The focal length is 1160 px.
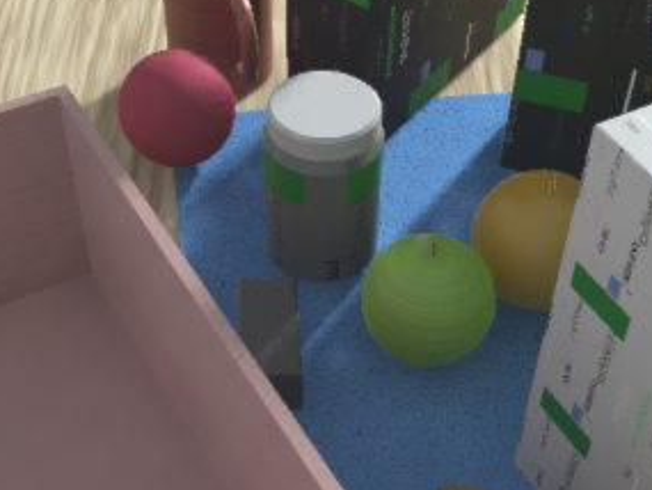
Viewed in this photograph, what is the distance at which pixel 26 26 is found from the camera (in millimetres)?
787

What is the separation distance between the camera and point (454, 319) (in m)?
0.543

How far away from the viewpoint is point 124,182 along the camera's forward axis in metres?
0.500

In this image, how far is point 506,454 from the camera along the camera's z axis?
0.545 m

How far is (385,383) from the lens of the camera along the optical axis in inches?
22.61

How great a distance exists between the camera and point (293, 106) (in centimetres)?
56.8

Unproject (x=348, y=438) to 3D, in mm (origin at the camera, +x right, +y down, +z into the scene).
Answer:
(11, 93, 550)

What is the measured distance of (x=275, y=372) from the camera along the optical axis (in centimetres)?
54.0

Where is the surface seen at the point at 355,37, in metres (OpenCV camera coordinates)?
(0.016, -0.111, 0.632)

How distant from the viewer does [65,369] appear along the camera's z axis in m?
0.576

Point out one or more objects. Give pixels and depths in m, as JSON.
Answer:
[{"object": "jar", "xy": [323, 175], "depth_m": 0.562}, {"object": "block", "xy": [273, 333], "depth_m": 0.557}]
